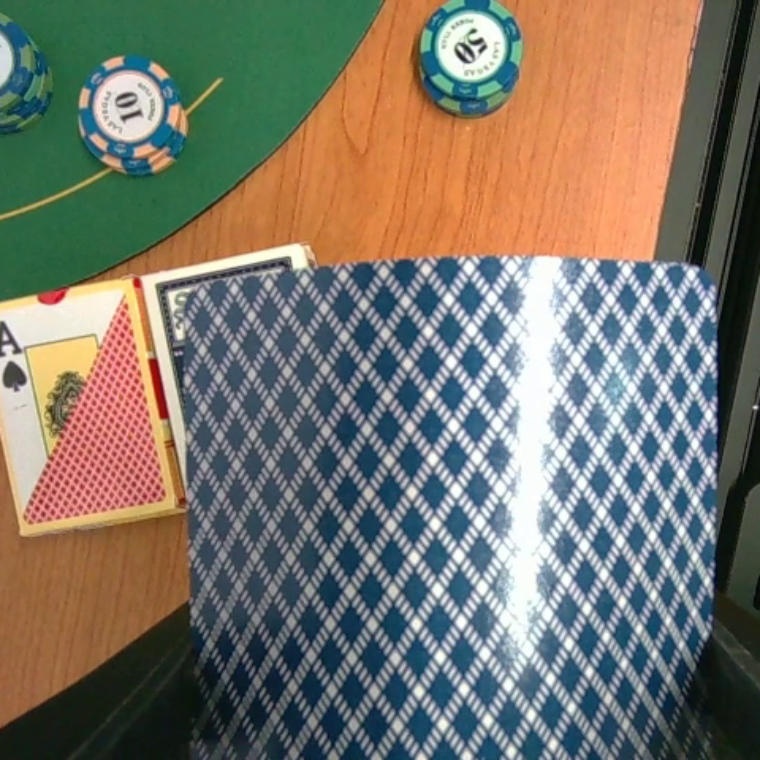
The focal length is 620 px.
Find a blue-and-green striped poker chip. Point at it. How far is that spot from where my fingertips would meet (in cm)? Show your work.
Where the fingertips would meet: at (462, 606), depth ~ 9.5 cm
Blue-and-green striped poker chip: at (466, 67), depth ~ 24.1 cm
Forward = object depth - fingertip depth = 24.1 - 9.5 = 14.6 cm
Right of the fingertips ~ 0.2 cm
Down from the fingertips ~ -15.8 cm
Distance = sqrt(forward**2 + right**2 + down**2) = sqrt(14.6**2 + 0.2**2 + (-15.8)**2) = 21.5 cm
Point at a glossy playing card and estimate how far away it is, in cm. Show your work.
Pixel: (86, 436)
Opposite edges: (55, 294), (103, 523)
Apparent size = sqrt((103 - 55)**2 + (523 - 294)**2) = 234 px
Physical size ~ 9.0 cm
Distance from the camera = focal length * physical size / apparent size = 620 * 9.0 / 234 = 23.8 cm
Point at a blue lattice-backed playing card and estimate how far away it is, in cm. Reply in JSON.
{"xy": [452, 455], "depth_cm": 5.9}
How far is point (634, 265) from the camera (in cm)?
6.7
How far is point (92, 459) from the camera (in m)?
0.24
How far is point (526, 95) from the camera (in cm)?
25.2
